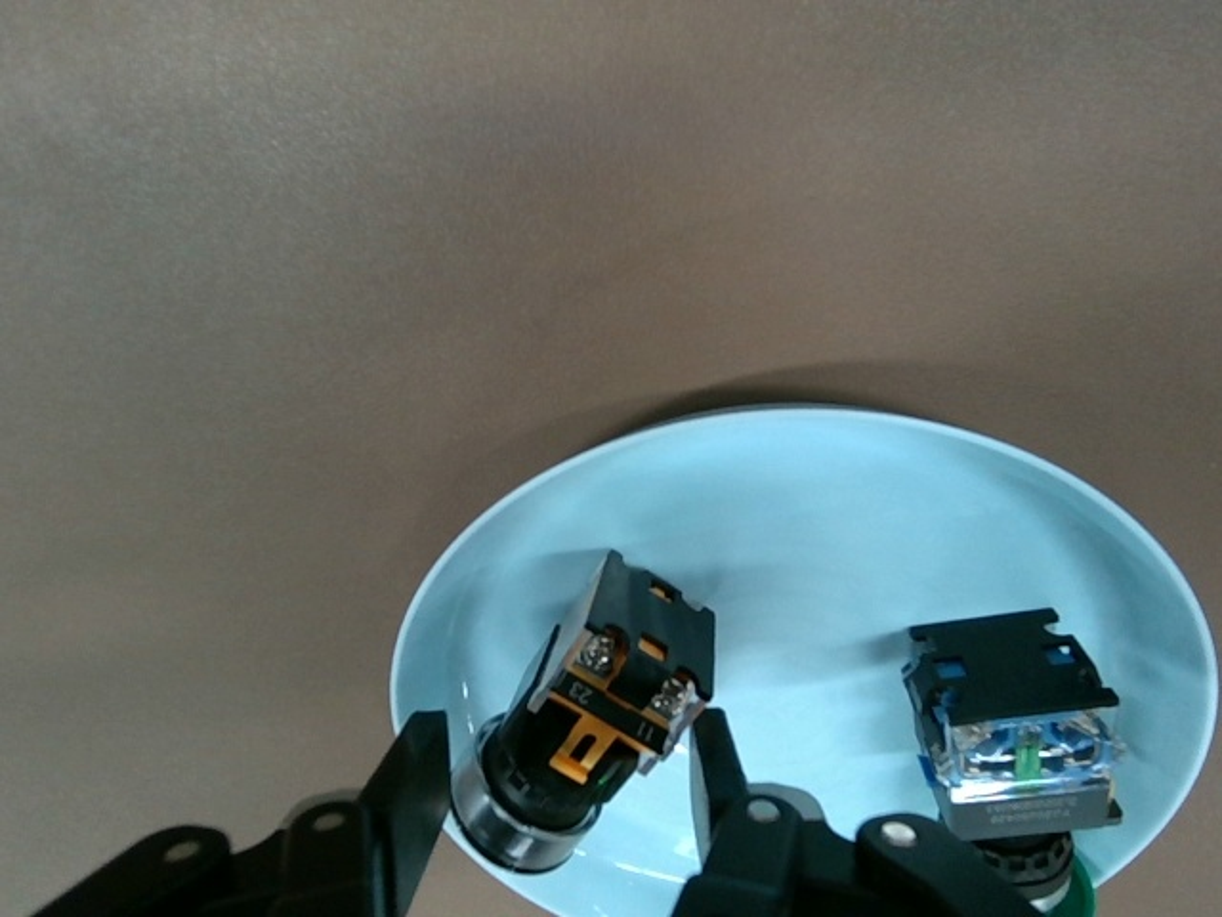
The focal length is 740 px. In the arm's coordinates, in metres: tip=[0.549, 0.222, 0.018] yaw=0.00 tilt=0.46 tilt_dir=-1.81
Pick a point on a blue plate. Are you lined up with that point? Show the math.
Blue plate: pixel (802, 516)
Going straight down, the gripper lands at: (570, 746)
Error right in the picture ≈ 0.049 m
Error up in the picture ≈ 0.045 m
Picture right, in the arm's axes = (cos(yaw), sin(yaw)) = (cos(0.00), sin(0.00)) = (1.000, 0.000)
Picture up, in the arm's axes = (-sin(yaw), cos(yaw)) = (0.000, 1.000)
Move = error right · picture right + error up · picture up = 0.049 · (1.000, 0.000) + 0.045 · (0.000, 1.000) = (0.049, 0.045) m
Target = tip + move = (0.549, 0.222) + (0.049, 0.045) = (0.598, 0.267) m
Length of the move = √(0.049² + 0.045²) = 0.067 m
Lined up (within 0.02 m)? 0.067 ≥ 0.02, so no
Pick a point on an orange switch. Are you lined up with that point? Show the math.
Orange switch: pixel (590, 725)
Going straight down, the gripper lands at: (570, 746)
Error right in the picture ≈ 0.007 m
Error up in the picture ≈ 0.019 m
Picture right, in the arm's axes = (cos(yaw), sin(yaw)) = (cos(0.00), sin(0.00)) = (1.000, 0.000)
Picture up, in the arm's axes = (-sin(yaw), cos(yaw)) = (0.000, 1.000)
Move = error right · picture right + error up · picture up = 0.007 · (1.000, 0.000) + 0.019 · (0.000, 1.000) = (0.007, 0.019) m
Target = tip + move = (0.549, 0.222) + (0.007, 0.019) = (0.556, 0.241) m
Length of the move = √(0.007² + 0.019²) = 0.02025 m
Lined up (within 0.02 m)? 0.02025 ≥ 0.02, so no
